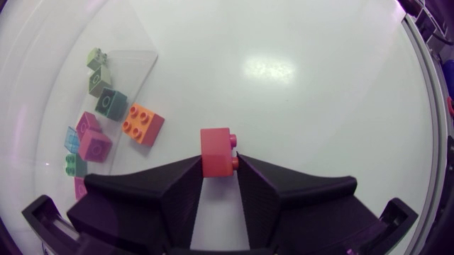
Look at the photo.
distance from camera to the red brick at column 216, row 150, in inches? 3.8
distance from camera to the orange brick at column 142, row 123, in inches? 5.3
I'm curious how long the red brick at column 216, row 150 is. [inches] 1.2
